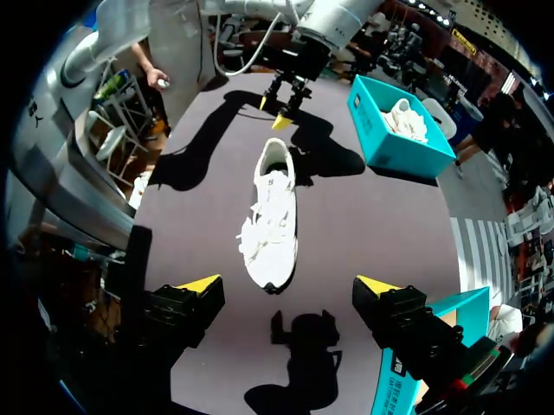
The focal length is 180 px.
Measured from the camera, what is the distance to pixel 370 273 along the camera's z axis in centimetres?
36.5

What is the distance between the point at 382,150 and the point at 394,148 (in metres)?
0.036

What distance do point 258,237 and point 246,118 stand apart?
0.434m

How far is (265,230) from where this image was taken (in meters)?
0.306

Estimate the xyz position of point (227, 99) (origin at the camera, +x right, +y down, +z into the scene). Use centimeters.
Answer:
(-24.5, -44.6, 59.1)

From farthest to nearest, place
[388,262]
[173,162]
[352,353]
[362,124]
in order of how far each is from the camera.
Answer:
[362,124]
[173,162]
[388,262]
[352,353]

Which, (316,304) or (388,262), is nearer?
(316,304)

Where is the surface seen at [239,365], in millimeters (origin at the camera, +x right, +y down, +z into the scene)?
(-101, 310, 262)

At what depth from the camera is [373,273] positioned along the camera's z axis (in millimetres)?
366

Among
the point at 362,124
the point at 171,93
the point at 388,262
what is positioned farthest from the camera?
the point at 171,93

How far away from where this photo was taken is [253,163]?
460 mm

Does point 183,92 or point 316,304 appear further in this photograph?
point 183,92

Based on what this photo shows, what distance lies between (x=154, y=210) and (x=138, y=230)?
0.232 feet

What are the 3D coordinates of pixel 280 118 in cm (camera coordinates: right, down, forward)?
(-1.7, -17.1, 29.9)

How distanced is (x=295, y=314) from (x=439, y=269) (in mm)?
425

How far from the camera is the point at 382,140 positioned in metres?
0.398

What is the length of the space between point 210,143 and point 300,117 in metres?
0.309

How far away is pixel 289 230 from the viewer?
1.038 feet

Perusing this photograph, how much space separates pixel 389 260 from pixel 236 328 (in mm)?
370

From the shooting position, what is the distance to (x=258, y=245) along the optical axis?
30.2cm

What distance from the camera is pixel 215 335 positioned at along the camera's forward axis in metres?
0.285

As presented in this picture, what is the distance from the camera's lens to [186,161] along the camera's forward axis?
0.451 meters

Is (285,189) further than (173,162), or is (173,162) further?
(173,162)
